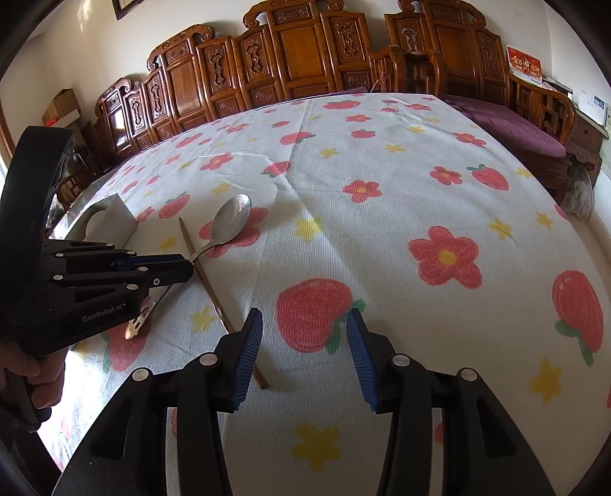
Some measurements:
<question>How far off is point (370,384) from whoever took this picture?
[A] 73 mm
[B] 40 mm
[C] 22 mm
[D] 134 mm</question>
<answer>[A]</answer>
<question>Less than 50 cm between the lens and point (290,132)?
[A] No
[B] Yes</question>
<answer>[B]</answer>
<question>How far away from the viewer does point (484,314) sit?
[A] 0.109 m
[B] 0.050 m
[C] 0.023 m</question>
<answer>[A]</answer>
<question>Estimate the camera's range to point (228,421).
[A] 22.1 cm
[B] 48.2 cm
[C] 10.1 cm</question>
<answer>[C]</answer>
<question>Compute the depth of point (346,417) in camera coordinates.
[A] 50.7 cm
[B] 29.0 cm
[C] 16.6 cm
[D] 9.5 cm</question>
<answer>[D]</answer>
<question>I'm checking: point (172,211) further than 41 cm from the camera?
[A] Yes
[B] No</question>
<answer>[B]</answer>
